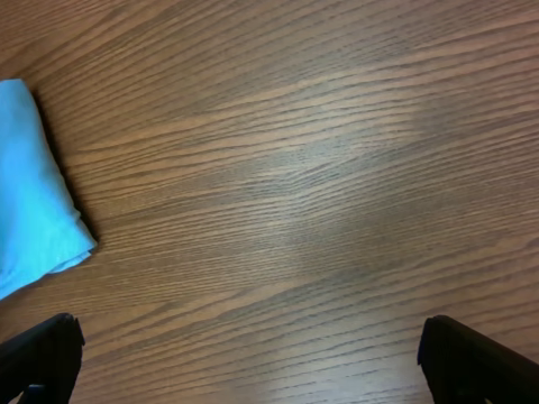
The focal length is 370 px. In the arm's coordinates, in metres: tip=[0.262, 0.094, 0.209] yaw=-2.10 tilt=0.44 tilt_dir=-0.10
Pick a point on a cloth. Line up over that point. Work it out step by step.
Cloth: pixel (12, 233)
Spot straight below the gripper: (302, 234)
Gap right in the image ~ -0.261 m
Gap up in the image ~ -0.004 m
Image right, in the arm's axes = (cos(yaw), sin(yaw)) = (cos(-2.10), sin(-2.10)) = (-0.505, -0.863)
Image up, in the arm's axes = (-sin(yaw), cos(yaw)) = (0.863, -0.505)
Move = gap right * image right + gap up * image up = -0.261 * (-0.505, -0.863) + (-0.004) * (0.863, -0.505) = (0.128, 0.227) m
Goal = tip + move = (0.262, 0.094) + (0.128, 0.227) = (0.390, 0.321) m
Length of the move = sqrt(0.128**2 + 0.227**2) = 0.261 m
Lined up before moving (within 0.02 m)? 0.261 >= 0.02, so no
